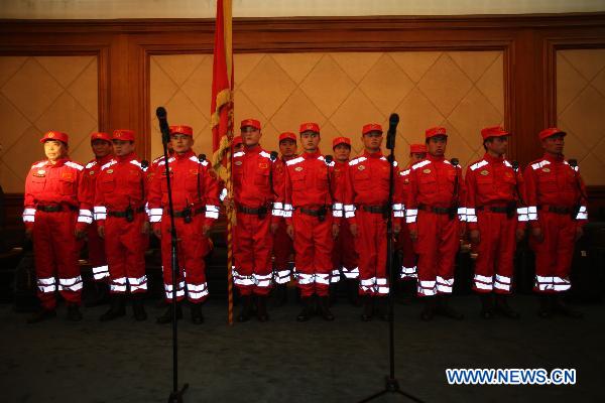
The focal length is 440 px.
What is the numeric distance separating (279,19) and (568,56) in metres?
4.37

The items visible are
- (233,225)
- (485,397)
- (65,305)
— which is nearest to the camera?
(485,397)

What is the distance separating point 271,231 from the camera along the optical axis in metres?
4.42

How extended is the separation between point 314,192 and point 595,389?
2.71 metres

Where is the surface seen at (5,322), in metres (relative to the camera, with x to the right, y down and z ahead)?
(-2.98, 1.22, 4.37)

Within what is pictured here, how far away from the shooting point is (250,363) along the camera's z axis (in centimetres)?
320

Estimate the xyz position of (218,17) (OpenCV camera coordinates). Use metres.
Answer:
(-0.81, -1.77, 4.19)

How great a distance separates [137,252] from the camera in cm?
440

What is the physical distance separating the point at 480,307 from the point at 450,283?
0.73 m

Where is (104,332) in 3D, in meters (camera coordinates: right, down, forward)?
(-1.81, 1.20, 3.98)

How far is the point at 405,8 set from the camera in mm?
6551

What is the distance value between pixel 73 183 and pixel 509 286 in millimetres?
4544

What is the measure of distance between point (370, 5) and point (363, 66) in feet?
3.03

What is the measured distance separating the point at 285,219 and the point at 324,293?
849 millimetres

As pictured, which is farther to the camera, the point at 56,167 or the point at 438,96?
the point at 438,96

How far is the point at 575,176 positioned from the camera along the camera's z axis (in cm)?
448

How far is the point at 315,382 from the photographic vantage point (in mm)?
2863

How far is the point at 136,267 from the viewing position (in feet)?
14.4

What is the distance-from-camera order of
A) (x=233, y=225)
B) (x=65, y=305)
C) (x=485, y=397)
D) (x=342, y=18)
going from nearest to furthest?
(x=485, y=397) < (x=233, y=225) < (x=65, y=305) < (x=342, y=18)

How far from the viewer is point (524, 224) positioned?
4391mm

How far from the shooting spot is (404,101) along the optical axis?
6605 millimetres

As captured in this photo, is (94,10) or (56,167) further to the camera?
(94,10)

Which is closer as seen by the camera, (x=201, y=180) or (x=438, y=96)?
(x=201, y=180)
